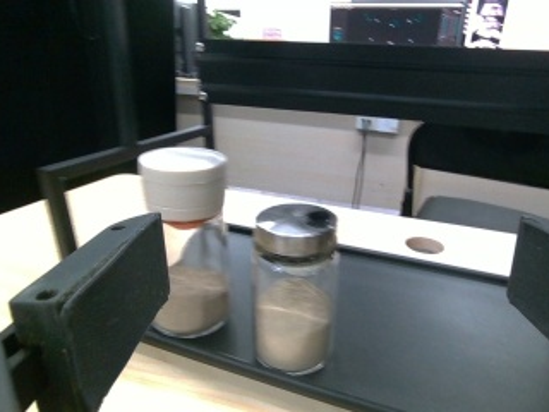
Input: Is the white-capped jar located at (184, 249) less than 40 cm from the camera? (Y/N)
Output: Y
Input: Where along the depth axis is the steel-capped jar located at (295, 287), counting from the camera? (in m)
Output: about 0.230 m
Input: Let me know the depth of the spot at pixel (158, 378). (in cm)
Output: about 29.0 cm
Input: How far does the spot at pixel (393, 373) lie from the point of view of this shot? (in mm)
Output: about 272 mm
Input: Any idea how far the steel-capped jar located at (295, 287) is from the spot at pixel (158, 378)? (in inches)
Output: about 5.6 in
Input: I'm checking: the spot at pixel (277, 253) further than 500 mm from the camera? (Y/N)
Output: N
